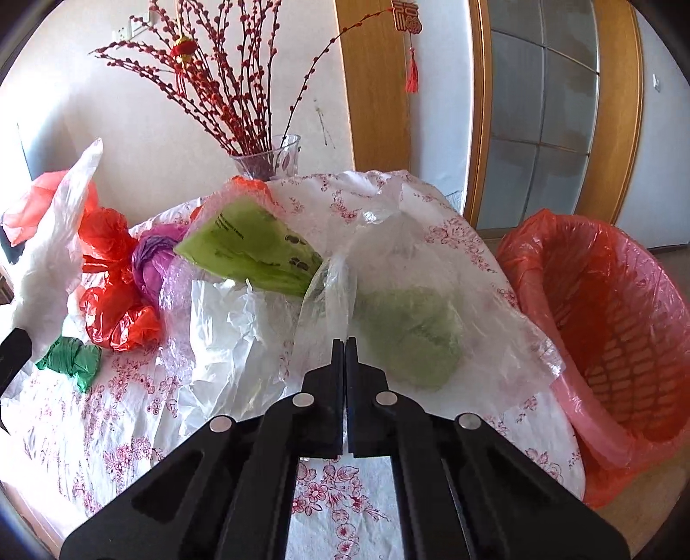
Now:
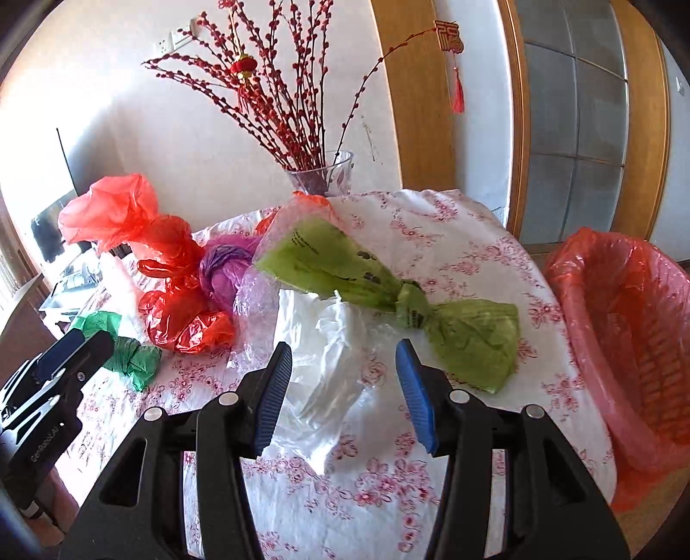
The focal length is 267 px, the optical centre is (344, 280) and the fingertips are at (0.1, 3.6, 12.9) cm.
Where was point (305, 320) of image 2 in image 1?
[218, 313]
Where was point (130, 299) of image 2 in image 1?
[72, 298]
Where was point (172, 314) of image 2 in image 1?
[104, 311]
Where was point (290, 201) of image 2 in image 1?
[224, 186]
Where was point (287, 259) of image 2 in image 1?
[209, 245]
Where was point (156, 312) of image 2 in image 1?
[90, 309]
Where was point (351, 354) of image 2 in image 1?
[264, 350]
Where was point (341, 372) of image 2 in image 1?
[254, 370]
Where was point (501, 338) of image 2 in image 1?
[444, 329]
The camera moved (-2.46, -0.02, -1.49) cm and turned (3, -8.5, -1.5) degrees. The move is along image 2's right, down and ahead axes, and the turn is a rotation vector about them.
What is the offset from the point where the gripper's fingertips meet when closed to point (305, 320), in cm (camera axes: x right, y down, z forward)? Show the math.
In image 1: (218, 313)
Lens distortion: too large to triangulate
Estimated depth ~ 14.7 cm
Right of the camera = (x - centre x) * depth / focal length = (305 - 344) * 14.7 / 267 = -2.1 cm
Down from the camera = (y - centre y) * depth / focal length = (320 - 280) * 14.7 / 267 = 2.2 cm
Offset = (right, down, depth) - fingertips = (-2.1, 2.2, 14.7) - (0.1, 3.6, 12.9) = (-2.2, -1.4, 1.8) cm
Would closing now pinch that exact spot? no
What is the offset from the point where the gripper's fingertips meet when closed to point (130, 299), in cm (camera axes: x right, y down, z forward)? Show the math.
In image 1: (72, 298)
Lens distortion: too large to triangulate
Estimated depth ~ 20.3 cm
Right of the camera ~ -21.4 cm
Down from the camera ~ 2.0 cm
Offset = (right, down, depth) - fingertips = (-21.4, 2.0, 20.3) - (0.1, 3.6, 12.9) = (-21.5, -1.6, 7.4) cm
Would closing now pinch that exact spot? no
